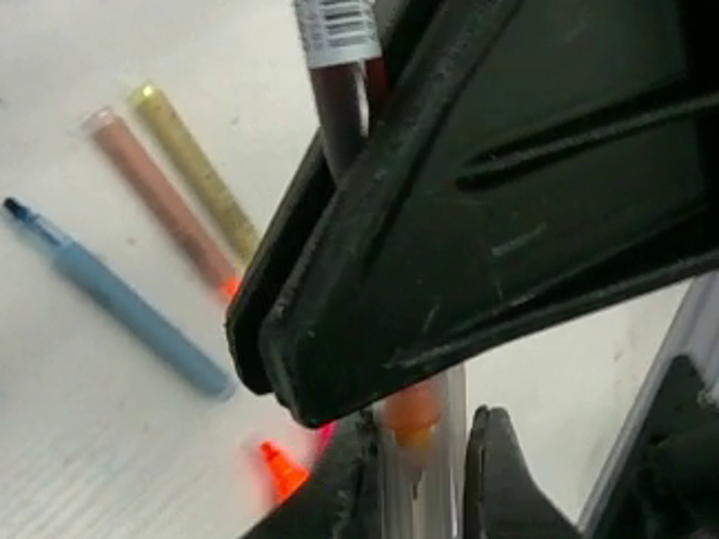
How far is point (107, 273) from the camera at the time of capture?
1.065ft

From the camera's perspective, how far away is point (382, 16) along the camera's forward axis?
125mm

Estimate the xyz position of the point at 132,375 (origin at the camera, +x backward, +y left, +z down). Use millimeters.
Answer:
(-330, 81, 39)

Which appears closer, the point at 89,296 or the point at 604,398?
the point at 89,296

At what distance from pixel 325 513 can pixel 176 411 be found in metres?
0.249

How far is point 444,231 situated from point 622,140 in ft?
0.101

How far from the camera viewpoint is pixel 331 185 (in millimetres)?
116

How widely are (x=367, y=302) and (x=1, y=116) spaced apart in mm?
254

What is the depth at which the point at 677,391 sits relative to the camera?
58.1cm

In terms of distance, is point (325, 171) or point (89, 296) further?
point (89, 296)

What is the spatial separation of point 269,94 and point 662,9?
30.7 cm

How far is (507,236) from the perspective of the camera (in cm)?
11.7

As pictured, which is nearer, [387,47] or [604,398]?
[387,47]

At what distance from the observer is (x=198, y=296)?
0.358 meters

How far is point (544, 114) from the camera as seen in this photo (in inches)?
4.57

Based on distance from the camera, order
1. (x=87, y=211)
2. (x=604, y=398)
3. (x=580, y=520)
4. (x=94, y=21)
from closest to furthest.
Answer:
(x=580, y=520) < (x=87, y=211) < (x=94, y=21) < (x=604, y=398)

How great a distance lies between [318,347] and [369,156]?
2.5 centimetres

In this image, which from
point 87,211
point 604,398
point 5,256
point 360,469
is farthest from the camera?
point 604,398

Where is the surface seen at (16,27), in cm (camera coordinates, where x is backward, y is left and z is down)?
(-33.8, 12.3, -8.8)

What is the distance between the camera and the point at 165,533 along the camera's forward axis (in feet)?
1.054

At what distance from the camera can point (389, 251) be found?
0.363 ft

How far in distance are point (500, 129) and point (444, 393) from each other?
0.147 feet

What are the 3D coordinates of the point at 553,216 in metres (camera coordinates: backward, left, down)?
(-0.119, -0.027, -0.007)
